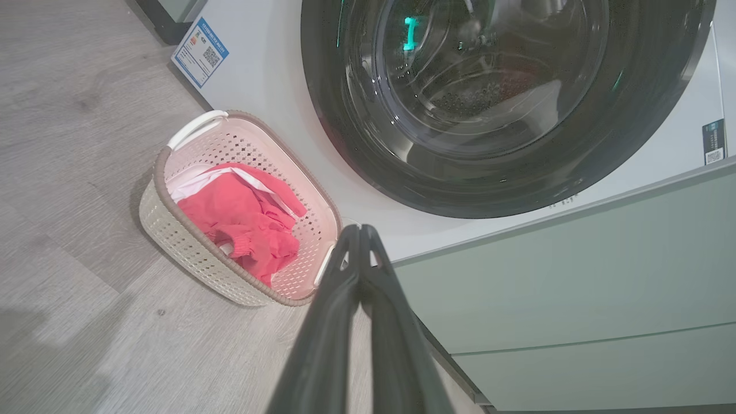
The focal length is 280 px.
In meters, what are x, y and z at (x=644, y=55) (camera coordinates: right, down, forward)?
(0.330, -0.195, 0.315)

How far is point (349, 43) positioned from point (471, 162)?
0.267 meters

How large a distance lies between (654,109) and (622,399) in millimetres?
951

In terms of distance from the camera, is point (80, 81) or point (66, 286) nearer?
point (66, 286)

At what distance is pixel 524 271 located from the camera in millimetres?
621

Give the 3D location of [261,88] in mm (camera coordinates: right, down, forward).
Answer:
(-196, -239, 513)

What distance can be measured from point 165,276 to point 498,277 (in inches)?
26.03

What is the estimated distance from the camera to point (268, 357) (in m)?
0.521

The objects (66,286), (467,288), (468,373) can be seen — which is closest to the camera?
(66,286)

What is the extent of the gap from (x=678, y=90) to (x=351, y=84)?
0.420 metres

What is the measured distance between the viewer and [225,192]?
1.633ft

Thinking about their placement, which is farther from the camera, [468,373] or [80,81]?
[468,373]

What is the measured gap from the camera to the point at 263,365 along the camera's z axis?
509mm

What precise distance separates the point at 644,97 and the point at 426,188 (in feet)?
1.021

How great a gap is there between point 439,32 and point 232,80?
37.7 centimetres

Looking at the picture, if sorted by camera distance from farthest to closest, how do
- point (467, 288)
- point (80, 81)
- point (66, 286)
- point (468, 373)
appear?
1. point (468, 373)
2. point (467, 288)
3. point (80, 81)
4. point (66, 286)

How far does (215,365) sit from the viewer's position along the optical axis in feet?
1.463

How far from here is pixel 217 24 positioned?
0.466 meters

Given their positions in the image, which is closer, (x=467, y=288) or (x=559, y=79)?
(x=559, y=79)

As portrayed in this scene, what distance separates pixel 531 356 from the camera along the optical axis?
0.814 meters

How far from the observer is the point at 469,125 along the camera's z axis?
0.479 meters

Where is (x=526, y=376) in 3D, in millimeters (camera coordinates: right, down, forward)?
(512, 511, 888)

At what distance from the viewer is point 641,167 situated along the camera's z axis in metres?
0.417
